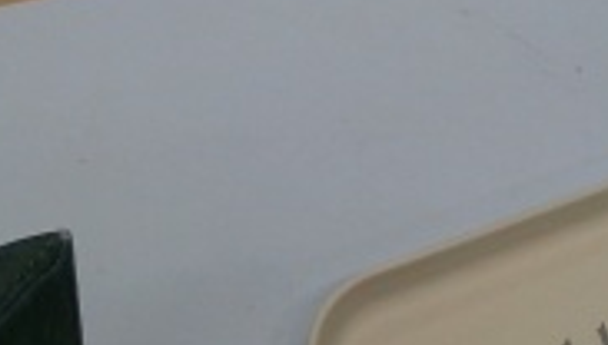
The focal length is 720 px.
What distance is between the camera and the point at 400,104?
0.992ft

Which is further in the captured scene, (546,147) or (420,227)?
(546,147)

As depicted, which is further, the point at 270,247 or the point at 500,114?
the point at 500,114

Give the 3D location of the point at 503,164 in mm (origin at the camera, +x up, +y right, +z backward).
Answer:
(3, 75, -275)

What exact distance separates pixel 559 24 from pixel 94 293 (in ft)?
0.823

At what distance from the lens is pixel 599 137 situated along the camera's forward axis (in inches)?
11.34

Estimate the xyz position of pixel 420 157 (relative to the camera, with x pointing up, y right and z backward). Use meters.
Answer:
(0.005, 0.044, -0.278)

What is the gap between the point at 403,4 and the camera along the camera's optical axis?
362mm

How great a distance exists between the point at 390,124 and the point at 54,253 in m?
0.214

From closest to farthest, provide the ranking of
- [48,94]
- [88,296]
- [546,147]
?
1. [88,296]
2. [546,147]
3. [48,94]

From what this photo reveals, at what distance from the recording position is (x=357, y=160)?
10.83 inches

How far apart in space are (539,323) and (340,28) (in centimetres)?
17.9

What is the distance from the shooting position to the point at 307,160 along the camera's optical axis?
0.275m

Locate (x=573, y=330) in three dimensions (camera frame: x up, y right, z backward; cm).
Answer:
(-4.8, 8.2, -21.7)

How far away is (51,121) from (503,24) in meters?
0.210

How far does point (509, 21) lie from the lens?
0.353 m

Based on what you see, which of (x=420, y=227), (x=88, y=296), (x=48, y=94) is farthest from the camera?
(x=48, y=94)

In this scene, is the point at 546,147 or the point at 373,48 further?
the point at 373,48

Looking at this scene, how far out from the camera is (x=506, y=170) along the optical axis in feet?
0.892

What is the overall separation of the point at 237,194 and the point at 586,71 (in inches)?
6.63

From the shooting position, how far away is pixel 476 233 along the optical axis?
0.234 metres

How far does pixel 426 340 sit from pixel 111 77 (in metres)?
0.181

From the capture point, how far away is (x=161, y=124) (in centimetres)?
29.1
